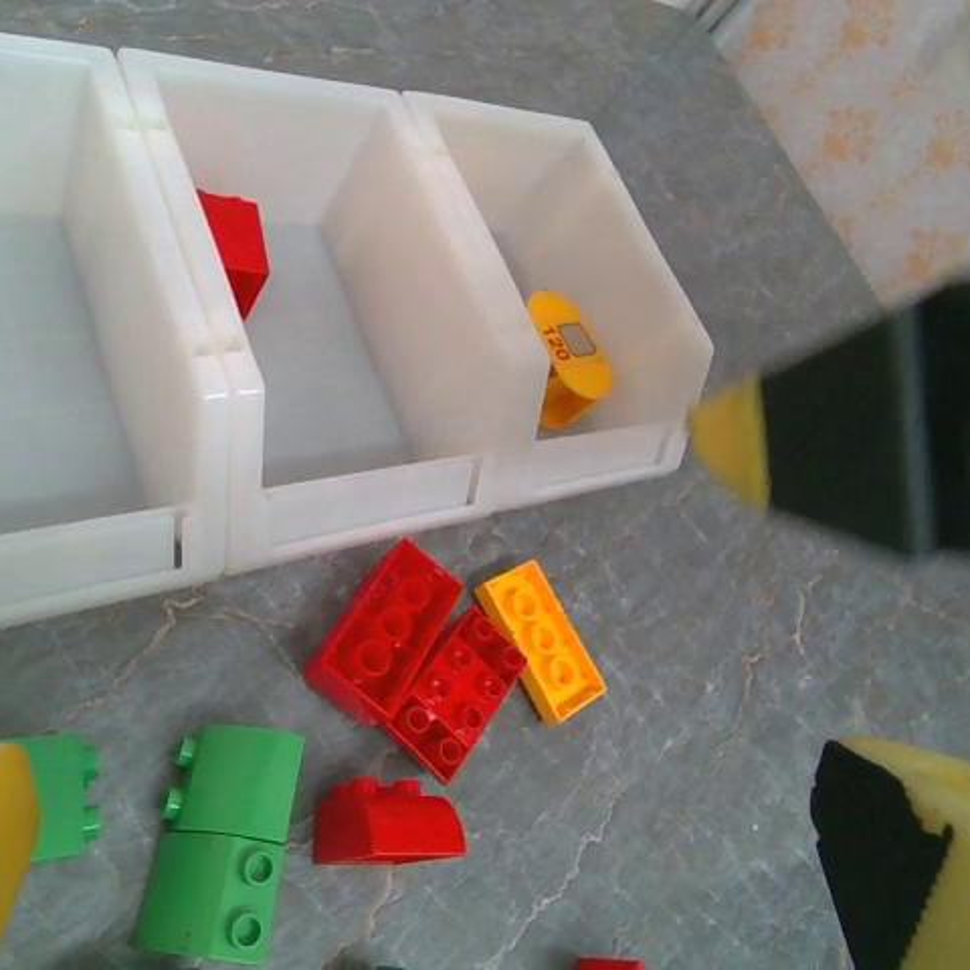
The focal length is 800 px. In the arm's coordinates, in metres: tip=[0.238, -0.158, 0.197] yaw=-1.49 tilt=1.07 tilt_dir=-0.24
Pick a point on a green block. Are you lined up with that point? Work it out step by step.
Green block: pixel (227, 839)
Going straight down, the gripper lands at: (113, 883)
Offset right in the image ≈ 0.025 m
Offset up in the image ≈ 0.010 m
Image right, in the arm's axes = (cos(yaw), sin(yaw)) = (cos(-1.49), sin(-1.49)) = (0.081, -0.997)
Image up, in the arm's axes = (-sin(yaw), cos(yaw)) = (0.997, 0.081)
Move = offset right · image right + offset up · image up = 0.025 · (0.081, -0.997) + 0.010 · (0.997, 0.081) = (0.012, -0.024) m
New position = tip + move = (0.238, -0.158) + (0.012, -0.024) = (0.250, -0.182) m
Length of the move = √(0.012² + (-0.024)²) = 0.027 m
Lined up (within 0.02 m)? 0.027 ≥ 0.02, so no
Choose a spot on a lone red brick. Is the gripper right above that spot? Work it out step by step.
Lone red brick: pixel (237, 243)
Going straight down, the gripper lands at: (113, 883)
Offset right in the image ≈ -0.002 m
Offset up in the image ≈ 0.229 m
Image right, in the arm's axes = (cos(yaw), sin(yaw)) = (cos(-1.49), sin(-1.49)) = (0.081, -0.997)
Image up, in the arm's axes = (-sin(yaw), cos(yaw)) = (0.997, 0.081)
Move = offset right · image right + offset up · image up = -0.002 · (0.081, -0.997) + 0.229 · (0.997, 0.081) = (0.228, 0.021) m
New position = tip + move = (0.238, -0.158) + (0.228, 0.021) = (0.466, -0.137) m
Length of the move = √(0.228² + 0.021²) = 0.229 m
Lined up (within 0.02 m)? 0.229 ≥ 0.02, so no
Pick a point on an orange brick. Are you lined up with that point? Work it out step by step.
Orange brick: pixel (540, 641)
Going straight down, the gripper lands at: (113, 883)
Offset right in the image ≈ 0.156 m
Offset up in the image ≈ 0.097 m
Image right, in the arm's axes = (cos(yaw), sin(yaw)) = (cos(-1.49), sin(-1.49)) = (0.081, -0.997)
Image up, in the arm's axes = (-sin(yaw), cos(yaw)) = (0.997, 0.081)
Move = offset right · image right + offset up · image up = 0.156 · (0.081, -0.997) + 0.097 · (0.997, 0.081) = (0.109, -0.148) m
New position = tip + move = (0.238, -0.158) + (0.109, -0.148) = (0.347, -0.306) m
Length of the move = √(0.109² + (-0.148)²) = 0.184 m
Lined up (within 0.02 m)? 0.184 ≥ 0.02, so no
